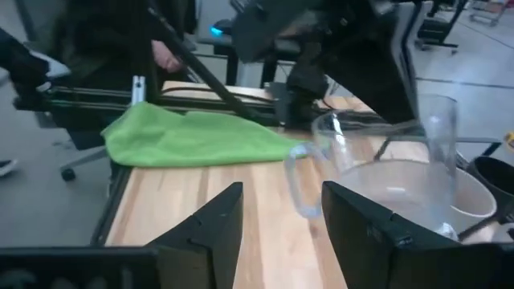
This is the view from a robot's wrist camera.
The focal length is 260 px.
How much does the wrist need to advance for the fingertips to be even with the black cup, in m? Number only. 0.248
In image terms, is the black cup left of the end effector? Return a boolean. false
